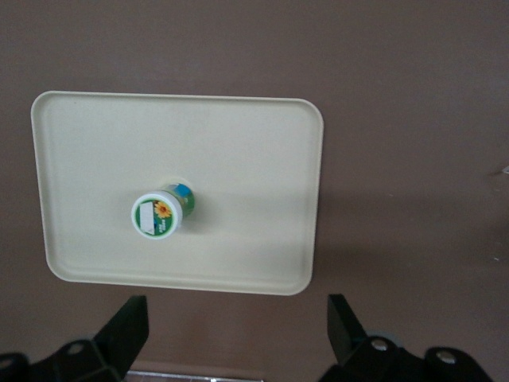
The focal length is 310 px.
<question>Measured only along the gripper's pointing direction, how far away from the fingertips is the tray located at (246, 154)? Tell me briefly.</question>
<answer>Roughly 26.2 cm.</answer>
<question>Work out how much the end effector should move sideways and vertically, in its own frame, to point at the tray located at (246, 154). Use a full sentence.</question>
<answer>Move the gripper 0.7 cm to the left and 6.9 cm up.</answer>
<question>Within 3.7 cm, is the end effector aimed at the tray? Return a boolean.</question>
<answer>False</answer>
